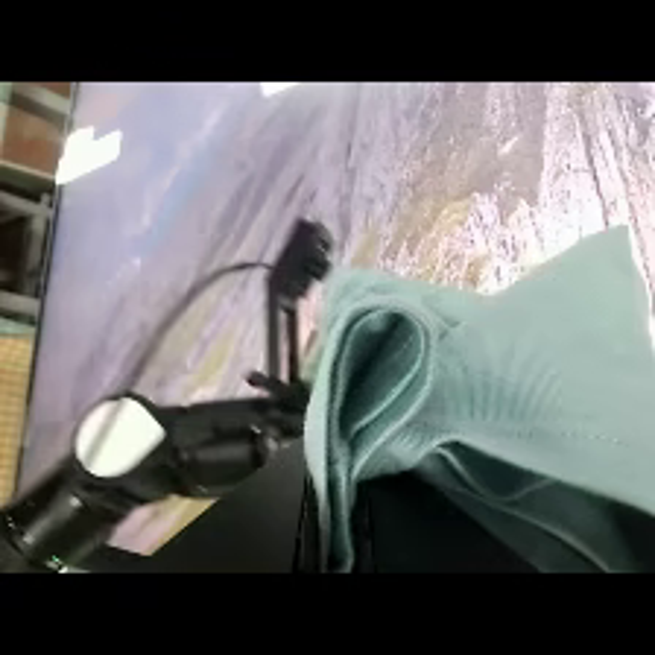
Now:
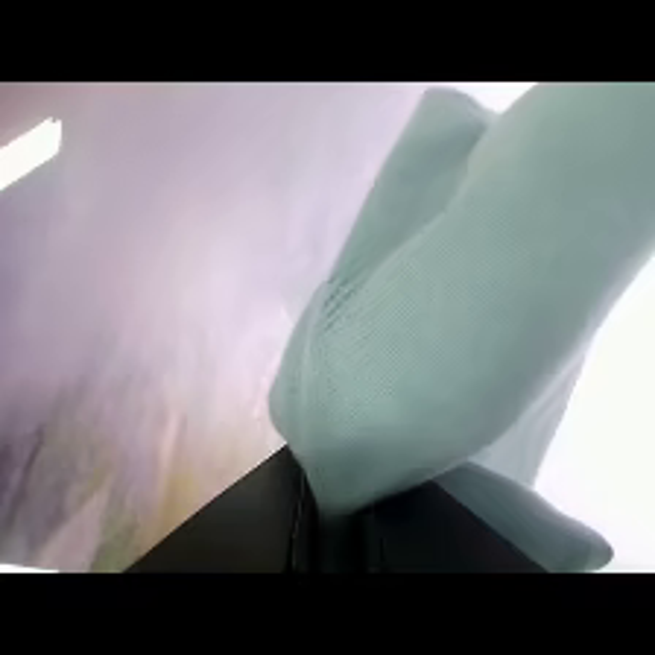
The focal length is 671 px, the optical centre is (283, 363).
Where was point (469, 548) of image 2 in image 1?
on the gripper
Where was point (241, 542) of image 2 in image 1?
on the gripper
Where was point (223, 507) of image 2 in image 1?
on the gripper
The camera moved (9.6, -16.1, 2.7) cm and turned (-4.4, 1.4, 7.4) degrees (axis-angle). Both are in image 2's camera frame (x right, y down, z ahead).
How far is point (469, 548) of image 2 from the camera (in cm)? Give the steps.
Match in image 1: it moves with the camera, so can't triangulate
Depth by eye ≈ 11.0 cm
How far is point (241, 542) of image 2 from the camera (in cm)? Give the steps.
Match in image 1: it moves with the camera, so can't triangulate
Depth by eye ≈ 11.2 cm
